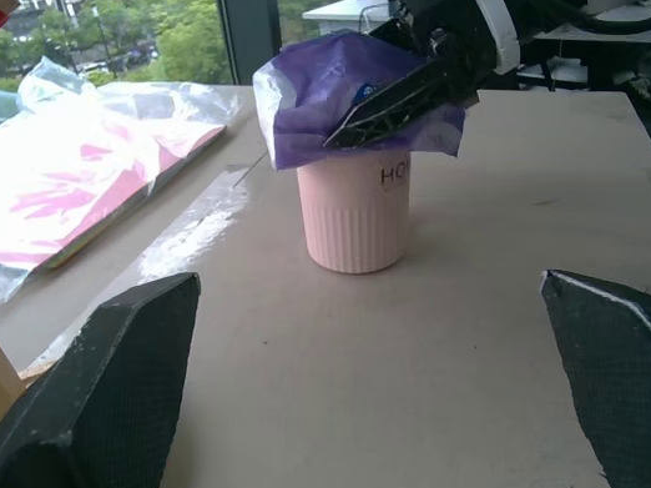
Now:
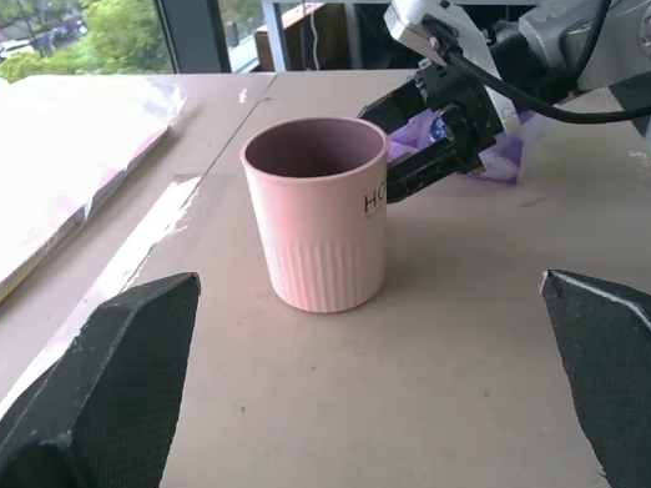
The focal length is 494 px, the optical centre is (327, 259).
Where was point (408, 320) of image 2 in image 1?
[419, 284]
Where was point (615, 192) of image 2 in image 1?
[626, 193]
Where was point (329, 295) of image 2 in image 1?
[351, 257]
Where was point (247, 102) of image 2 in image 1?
hidden
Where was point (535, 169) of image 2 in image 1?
[553, 171]
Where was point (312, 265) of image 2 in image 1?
[337, 229]
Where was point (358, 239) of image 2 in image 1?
[378, 208]
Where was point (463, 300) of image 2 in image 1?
[470, 271]
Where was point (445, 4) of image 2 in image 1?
moved
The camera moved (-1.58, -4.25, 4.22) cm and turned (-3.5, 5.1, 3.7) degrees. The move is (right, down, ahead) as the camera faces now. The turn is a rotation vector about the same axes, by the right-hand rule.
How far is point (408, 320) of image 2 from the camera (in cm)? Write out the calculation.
Same point in image 1: (419, 284)
Lens distortion: small
Without the rotation = (419, 284) rotated by (3.5, -5.1, -3.7) degrees = (375, 249)
Disparity in y = 249 - 320 = -71 px
Pixels from centre = 249 - 259 = -10 px
Depth = (focal length · move down - pixels from centre · move ahead) / disparity = (494 · (-4.25) - (-10) · 4.22) / (-71) = (-2099.5 - (-42.2)) / (-71) = -2057.3 / (-71) = 29.0 cm
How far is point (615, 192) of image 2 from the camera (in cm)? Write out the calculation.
Same point in image 1: (626, 193)
Lens distortion: small
Without the rotation = (626, 193) rotated by (3.5, -5.1, -3.7) degrees = (566, 149)
Disparity in x = 566 - 615 = -49 px
Pixels from centre = 566 - 327 = 239 px
Depth = (focal length · move right - pixels from centre · move ahead) / disparity = (494 · (-1.58) - 239 · 4.22) / (-49) = (-780.52 - 1008.58) / (-49) = -1789.1 / (-49) = 36.5 cm
